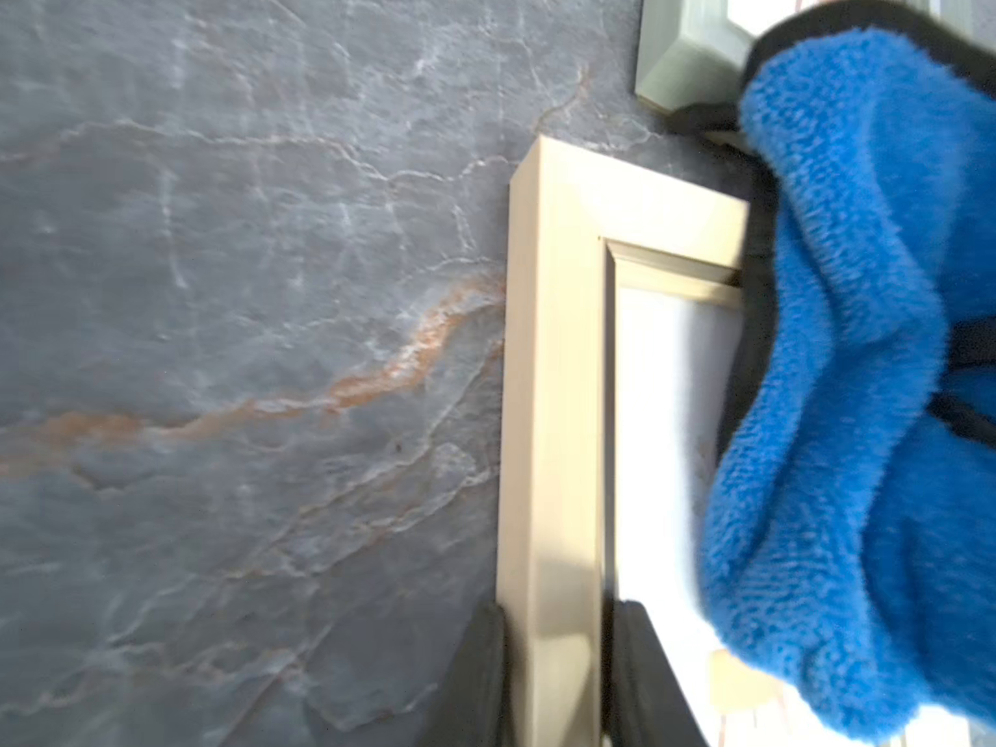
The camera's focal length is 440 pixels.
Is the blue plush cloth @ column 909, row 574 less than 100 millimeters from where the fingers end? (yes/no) Yes.
